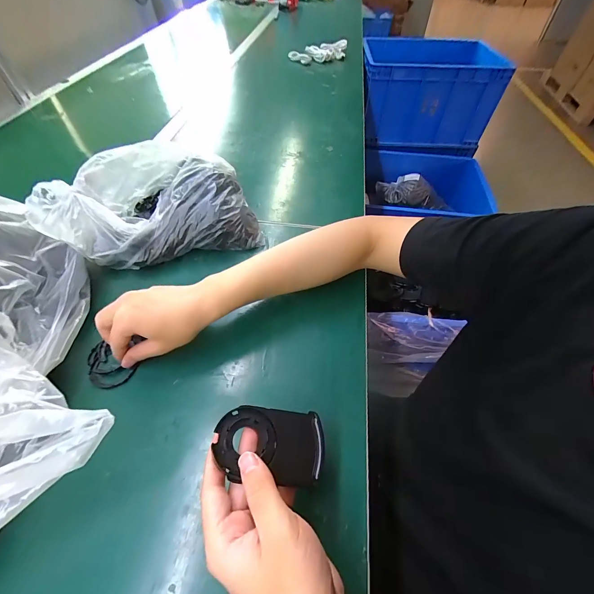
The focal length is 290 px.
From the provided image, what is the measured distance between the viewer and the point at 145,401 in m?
0.316

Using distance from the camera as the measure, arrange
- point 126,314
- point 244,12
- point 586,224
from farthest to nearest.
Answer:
1. point 244,12
2. point 126,314
3. point 586,224

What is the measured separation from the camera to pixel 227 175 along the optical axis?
45.2 centimetres

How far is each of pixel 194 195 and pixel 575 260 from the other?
17.03 inches

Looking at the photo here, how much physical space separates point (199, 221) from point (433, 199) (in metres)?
1.096

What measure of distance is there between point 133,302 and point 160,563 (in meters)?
0.228

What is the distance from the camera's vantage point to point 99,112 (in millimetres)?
981

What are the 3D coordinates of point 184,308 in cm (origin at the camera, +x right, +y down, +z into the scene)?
(-11.8, 1.2, 30.3)

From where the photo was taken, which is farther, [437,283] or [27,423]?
[437,283]

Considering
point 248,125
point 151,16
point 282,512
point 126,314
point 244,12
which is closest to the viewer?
point 282,512

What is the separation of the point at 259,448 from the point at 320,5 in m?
2.041

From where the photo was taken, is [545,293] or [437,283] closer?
[545,293]

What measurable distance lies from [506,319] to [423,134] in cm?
126.5

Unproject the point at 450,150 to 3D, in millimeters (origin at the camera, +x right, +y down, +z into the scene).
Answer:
(676, -648, 1246)

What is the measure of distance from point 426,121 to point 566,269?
49.63 inches

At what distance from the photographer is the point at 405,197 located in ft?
3.882

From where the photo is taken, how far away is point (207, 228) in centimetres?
41.9

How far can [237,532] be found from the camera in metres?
0.188

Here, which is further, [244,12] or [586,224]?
[244,12]

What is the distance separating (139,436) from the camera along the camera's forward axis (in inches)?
11.73

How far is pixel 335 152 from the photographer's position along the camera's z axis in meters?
0.640

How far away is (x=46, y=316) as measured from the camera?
1.116 ft

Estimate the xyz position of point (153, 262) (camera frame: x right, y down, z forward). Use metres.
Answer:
(-0.209, -0.050, 0.420)
